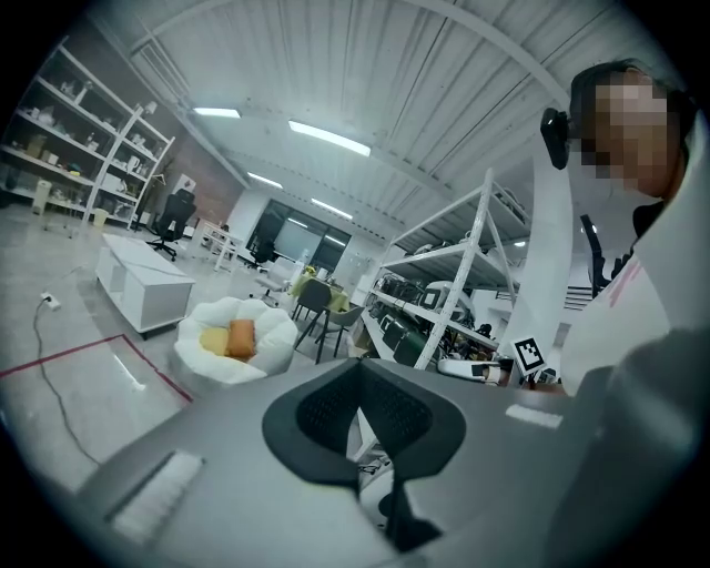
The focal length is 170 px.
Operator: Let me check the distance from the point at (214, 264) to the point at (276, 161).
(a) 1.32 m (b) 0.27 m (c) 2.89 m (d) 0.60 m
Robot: c
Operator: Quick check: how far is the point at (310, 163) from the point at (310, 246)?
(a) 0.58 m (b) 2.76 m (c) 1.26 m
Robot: b
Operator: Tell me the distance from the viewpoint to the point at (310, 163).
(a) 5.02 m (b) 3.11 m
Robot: b
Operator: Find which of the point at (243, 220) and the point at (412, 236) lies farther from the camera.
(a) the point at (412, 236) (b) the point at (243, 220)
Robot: b
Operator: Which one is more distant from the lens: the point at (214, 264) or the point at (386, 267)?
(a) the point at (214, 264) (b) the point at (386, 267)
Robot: a
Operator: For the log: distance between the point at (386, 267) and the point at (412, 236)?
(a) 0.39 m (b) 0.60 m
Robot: b
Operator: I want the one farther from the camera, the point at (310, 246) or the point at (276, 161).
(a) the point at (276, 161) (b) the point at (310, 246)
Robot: b
